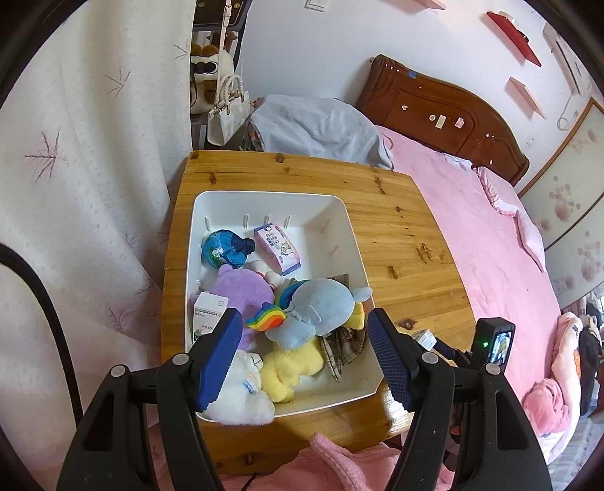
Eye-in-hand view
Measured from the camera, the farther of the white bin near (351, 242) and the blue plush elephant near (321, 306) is the white bin.
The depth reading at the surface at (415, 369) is 68 millimetres.
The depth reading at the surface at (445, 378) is 60 millimetres.
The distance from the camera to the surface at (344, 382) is 294 millimetres.
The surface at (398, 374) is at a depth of 74 millimetres.
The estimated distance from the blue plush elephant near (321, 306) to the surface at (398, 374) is 184 millimetres.
